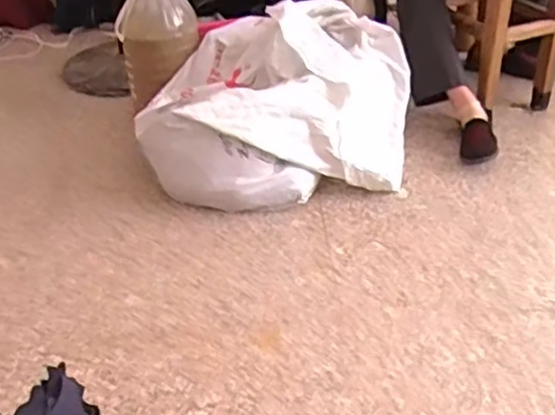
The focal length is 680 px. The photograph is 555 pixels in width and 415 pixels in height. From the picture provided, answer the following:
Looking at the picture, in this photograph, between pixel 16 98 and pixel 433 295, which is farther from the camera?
pixel 16 98

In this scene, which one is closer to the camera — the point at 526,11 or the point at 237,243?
the point at 237,243

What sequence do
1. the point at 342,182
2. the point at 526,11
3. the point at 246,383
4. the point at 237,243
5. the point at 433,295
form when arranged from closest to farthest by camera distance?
the point at 246,383
the point at 433,295
the point at 237,243
the point at 342,182
the point at 526,11

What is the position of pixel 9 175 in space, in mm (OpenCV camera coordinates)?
(-640, -76, 1616)

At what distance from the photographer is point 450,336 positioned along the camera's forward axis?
46.34 inches

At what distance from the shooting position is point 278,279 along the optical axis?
1.305m

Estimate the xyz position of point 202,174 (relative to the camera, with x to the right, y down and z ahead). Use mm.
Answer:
(-155, -68, 1406)

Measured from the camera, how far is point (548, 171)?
158.2cm

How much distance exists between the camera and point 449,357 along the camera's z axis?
1.140 m

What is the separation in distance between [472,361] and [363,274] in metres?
0.269

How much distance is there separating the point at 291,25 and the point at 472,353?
78.1 centimetres

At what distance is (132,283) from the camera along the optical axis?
1287 mm

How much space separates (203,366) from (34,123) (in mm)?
920

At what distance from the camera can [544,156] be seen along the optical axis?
5.344 ft

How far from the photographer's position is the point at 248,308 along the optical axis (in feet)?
4.077

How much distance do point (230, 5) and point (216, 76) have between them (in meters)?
0.620

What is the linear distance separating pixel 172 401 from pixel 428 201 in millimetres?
724

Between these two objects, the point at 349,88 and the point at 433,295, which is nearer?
the point at 433,295

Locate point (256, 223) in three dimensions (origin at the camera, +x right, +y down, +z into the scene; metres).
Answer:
(-0.045, 0.035, 1.435)

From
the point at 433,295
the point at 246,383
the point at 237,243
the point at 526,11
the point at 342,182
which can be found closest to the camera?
the point at 246,383

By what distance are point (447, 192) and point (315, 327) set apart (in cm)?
50.7

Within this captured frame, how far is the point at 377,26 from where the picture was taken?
5.349ft

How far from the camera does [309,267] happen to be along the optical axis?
133.2cm
